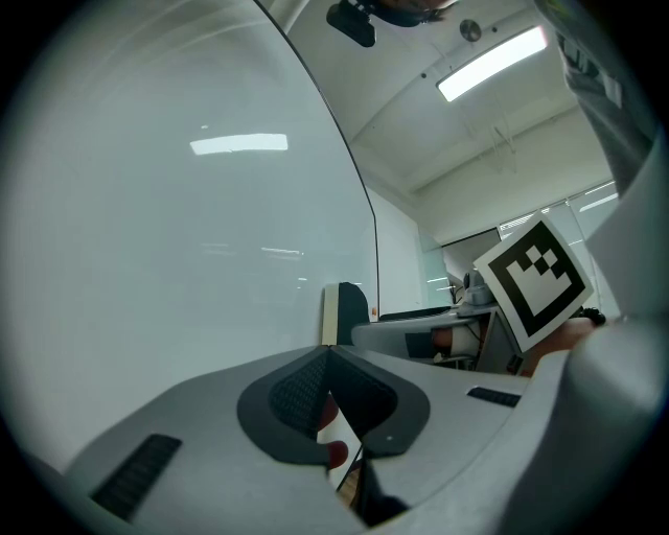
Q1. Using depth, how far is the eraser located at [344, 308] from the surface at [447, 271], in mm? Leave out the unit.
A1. 2978

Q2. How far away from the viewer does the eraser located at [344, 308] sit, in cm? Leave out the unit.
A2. 18.1

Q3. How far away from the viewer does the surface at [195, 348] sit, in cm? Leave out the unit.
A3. 6.3

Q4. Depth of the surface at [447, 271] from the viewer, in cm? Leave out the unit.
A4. 240.4

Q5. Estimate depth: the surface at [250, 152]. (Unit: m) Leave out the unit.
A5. 0.104

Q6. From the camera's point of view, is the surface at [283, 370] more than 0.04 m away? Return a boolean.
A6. True

